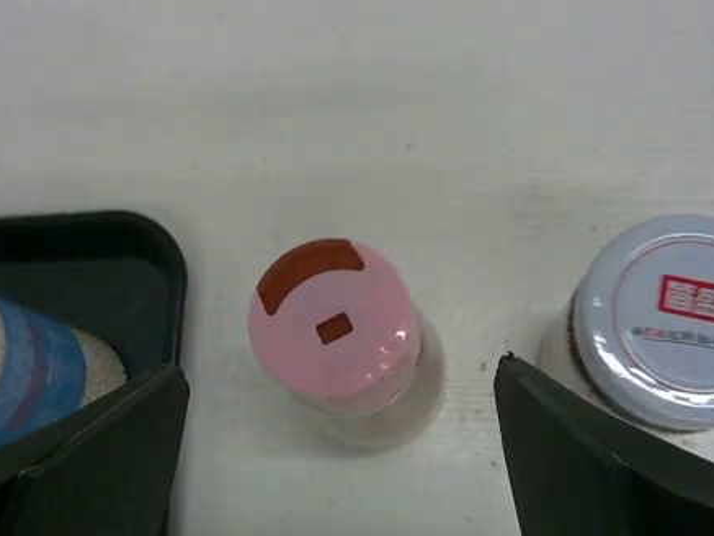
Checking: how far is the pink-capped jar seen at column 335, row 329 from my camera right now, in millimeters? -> 177
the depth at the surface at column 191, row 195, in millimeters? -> 321
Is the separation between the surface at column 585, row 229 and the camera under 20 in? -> Yep
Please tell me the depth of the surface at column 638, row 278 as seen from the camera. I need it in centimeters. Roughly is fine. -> 18
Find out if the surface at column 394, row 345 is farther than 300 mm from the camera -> Nope
